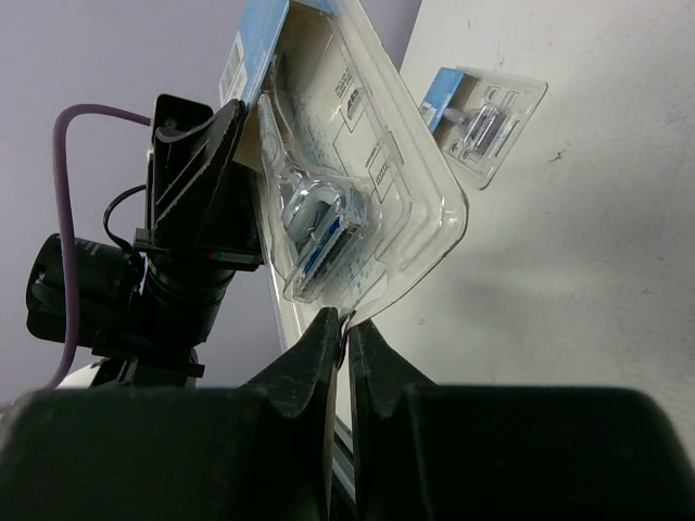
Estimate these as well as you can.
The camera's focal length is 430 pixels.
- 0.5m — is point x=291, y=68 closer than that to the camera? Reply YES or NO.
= YES
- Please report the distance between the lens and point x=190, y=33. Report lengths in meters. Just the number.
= 0.639
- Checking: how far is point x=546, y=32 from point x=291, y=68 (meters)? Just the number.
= 0.300
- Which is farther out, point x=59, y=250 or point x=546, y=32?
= point x=546, y=32
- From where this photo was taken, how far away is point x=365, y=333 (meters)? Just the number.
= 0.115
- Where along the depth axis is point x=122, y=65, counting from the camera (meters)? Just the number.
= 0.609
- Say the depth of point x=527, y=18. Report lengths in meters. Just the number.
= 0.416
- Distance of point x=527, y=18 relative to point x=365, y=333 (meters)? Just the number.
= 0.433
